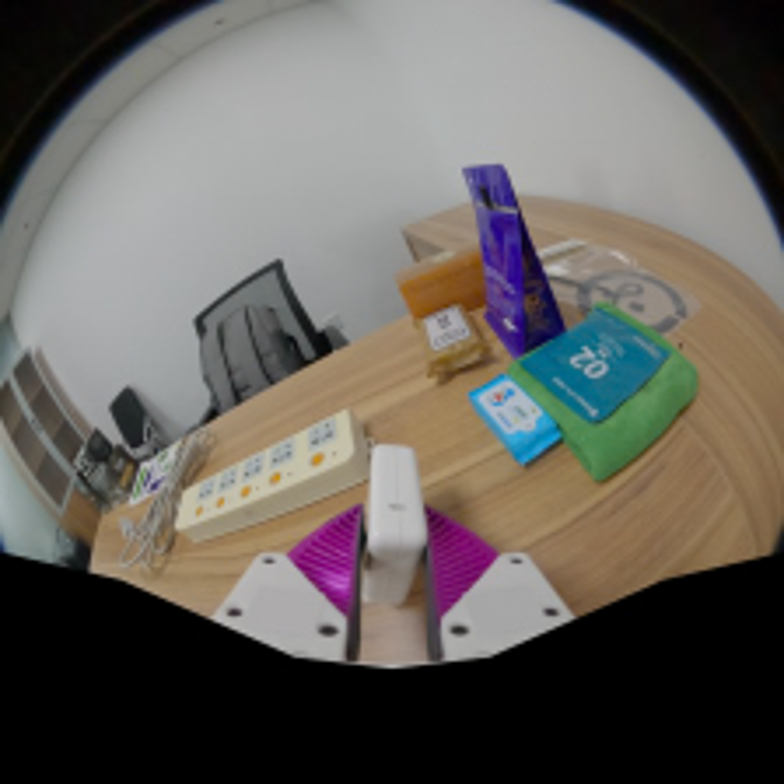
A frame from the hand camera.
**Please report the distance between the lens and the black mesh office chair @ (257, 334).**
The photo places the black mesh office chair @ (257, 334) at a depth of 857 mm.

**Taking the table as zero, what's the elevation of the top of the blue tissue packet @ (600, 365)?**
Measured up from the table, the highest point of the blue tissue packet @ (600, 365) is at 32 mm.

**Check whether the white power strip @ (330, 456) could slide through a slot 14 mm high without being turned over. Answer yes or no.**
no

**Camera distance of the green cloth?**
From where the picture was taken, the green cloth is about 167 mm away.

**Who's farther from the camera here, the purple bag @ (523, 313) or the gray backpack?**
Seen from the camera, of the purple bag @ (523, 313) and the gray backpack the further one is the gray backpack.

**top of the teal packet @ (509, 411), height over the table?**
The top of the teal packet @ (509, 411) is 21 mm above the table.

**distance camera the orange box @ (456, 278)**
Measured from the camera, the orange box @ (456, 278) is 373 mm away.

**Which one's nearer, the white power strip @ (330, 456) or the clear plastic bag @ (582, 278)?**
Of the white power strip @ (330, 456) and the clear plastic bag @ (582, 278), the one in front from the camera's view is the white power strip.

